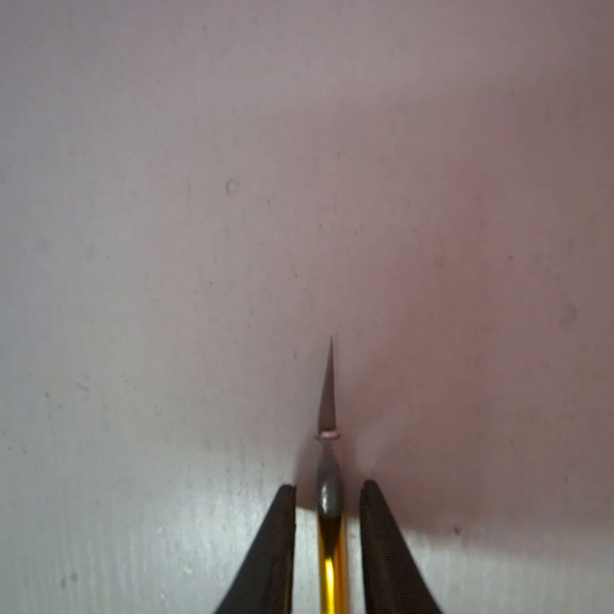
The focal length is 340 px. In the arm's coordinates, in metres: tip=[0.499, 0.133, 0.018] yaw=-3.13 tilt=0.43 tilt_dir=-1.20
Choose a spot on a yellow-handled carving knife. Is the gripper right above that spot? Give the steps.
Yellow-handled carving knife: at (330, 543)
Going straight down, the gripper lands at: (332, 502)
Gap right in the image ~ 0.000 m
Gap up in the image ~ -0.009 m
Image right, in the arm's axes = (cos(yaw), sin(yaw)) = (cos(-3.13), sin(-3.13)) = (-1.000, -0.012)
Image up, in the arm's axes = (-sin(yaw), cos(yaw)) = (0.012, -1.000)
Move = gap right * image right + gap up * image up = 0.000 * (-1.000, -0.012) + (-0.009) * (0.012, -1.000) = (0.000, 0.009) m
Target = tip + move = (0.499, 0.133) + (0.000, 0.009) = (0.499, 0.142) m
Distance to move = sqrt(0.000**2 + 0.009**2) = 0.009 m
Lined up (within 0.02 m)? 0.009 < 0.02, so yes
